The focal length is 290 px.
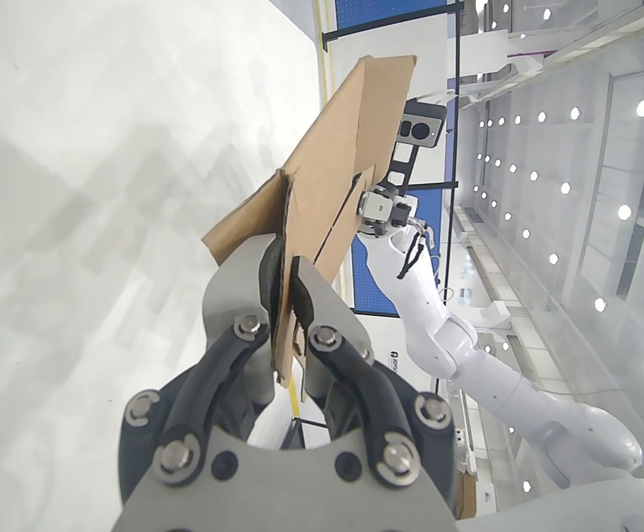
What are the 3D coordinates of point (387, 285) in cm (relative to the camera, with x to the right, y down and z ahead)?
(9.8, 3.0, 45.1)

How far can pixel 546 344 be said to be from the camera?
495.3 cm

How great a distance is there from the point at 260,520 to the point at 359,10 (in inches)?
132.22

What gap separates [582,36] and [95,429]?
5.686m

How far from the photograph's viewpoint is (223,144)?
29.9 centimetres

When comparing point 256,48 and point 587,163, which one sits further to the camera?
point 587,163

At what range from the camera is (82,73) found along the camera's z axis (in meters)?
0.151

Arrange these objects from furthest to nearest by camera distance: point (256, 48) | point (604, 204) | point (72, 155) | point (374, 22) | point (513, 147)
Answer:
point (513, 147), point (604, 204), point (374, 22), point (256, 48), point (72, 155)

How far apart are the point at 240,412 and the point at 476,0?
6479mm

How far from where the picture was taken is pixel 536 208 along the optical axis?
5407mm

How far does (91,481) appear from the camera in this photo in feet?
0.562

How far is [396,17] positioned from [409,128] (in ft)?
9.654

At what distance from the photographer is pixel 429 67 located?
8.233 ft

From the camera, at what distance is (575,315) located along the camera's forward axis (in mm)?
4582

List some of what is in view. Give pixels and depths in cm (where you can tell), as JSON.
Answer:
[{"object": "table", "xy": [70, 118], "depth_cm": 14.7}, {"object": "carton", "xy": [338, 173]}]

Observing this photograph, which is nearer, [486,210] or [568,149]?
[568,149]

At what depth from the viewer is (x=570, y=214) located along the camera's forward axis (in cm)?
462.9

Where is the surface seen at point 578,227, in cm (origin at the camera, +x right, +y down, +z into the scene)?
(381.7, -57.3, 450.2)
